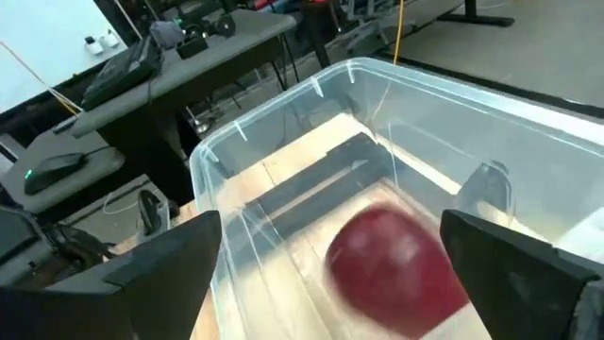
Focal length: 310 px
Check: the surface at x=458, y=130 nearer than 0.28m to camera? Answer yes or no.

yes

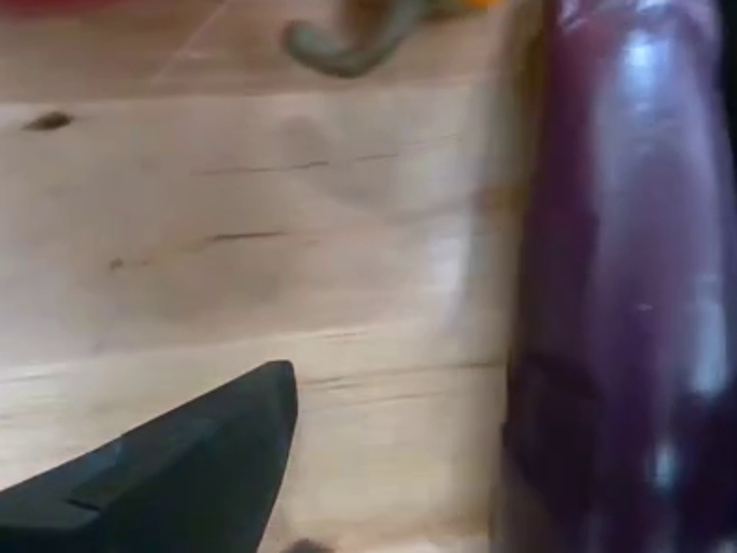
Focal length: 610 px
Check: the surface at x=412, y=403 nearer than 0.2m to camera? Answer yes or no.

yes

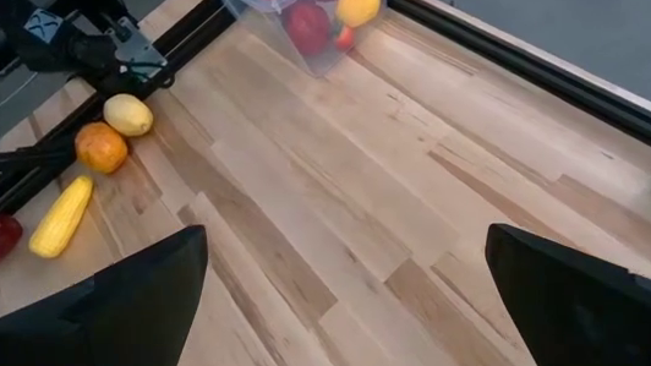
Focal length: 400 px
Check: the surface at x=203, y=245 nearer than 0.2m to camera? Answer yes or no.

yes

